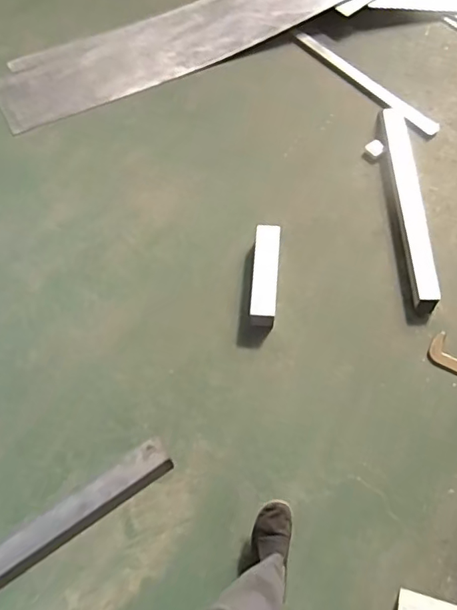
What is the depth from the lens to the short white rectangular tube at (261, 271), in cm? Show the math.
Opposite edges: (267, 224), (261, 328)
True size across the line of sight ~ 34.4 cm
Apparent size = sqrt((267 - 261)**2 + (328 - 224)**2) = 104 px
Focal length ~ 520 px
Depth = focal length * true size / apparent size = 520 * 34.4 / 104 = 172.0 cm
